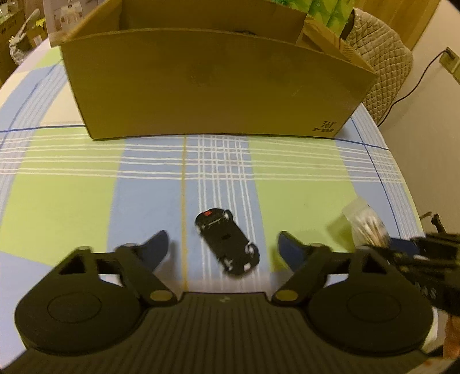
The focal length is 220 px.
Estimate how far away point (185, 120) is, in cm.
22.0
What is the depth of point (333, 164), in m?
0.270
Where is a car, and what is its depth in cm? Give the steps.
Position in the image: (226, 241)
Endpoints: (211, 252), (242, 231)
Apparent size = sqrt((242 - 211)^2 + (252 - 231)^2) = 37 px
Physical size ≈ 3.1 cm
Depth = focal length * physical size / apparent size = 220 * 3.1 / 37 = 18.4 cm
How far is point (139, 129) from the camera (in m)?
0.218
